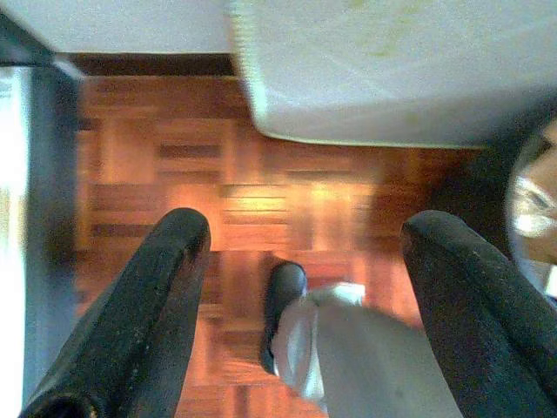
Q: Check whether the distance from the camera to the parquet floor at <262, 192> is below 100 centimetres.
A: yes
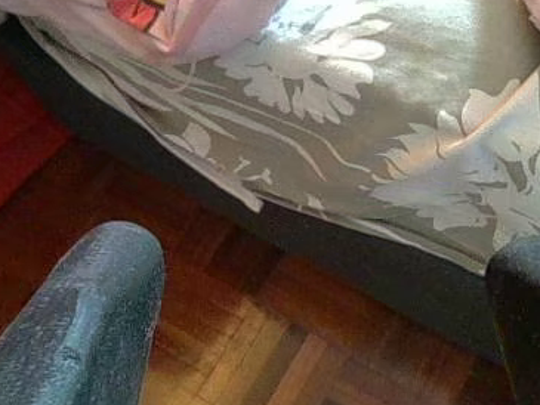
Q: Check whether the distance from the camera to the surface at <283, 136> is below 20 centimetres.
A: no
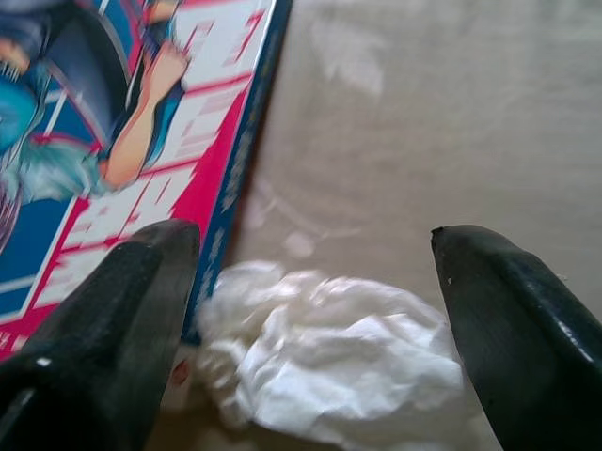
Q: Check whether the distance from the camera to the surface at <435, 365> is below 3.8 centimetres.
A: no
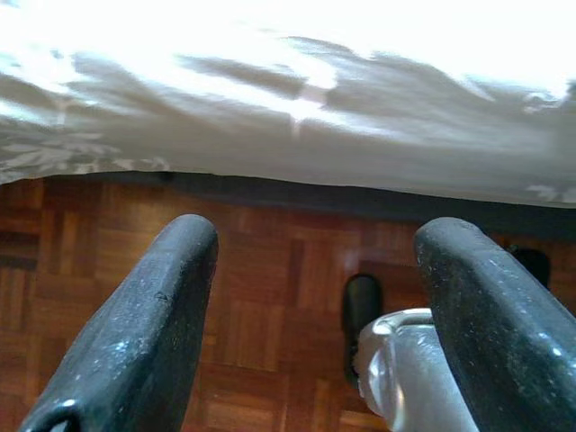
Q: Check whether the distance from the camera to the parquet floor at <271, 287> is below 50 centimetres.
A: no
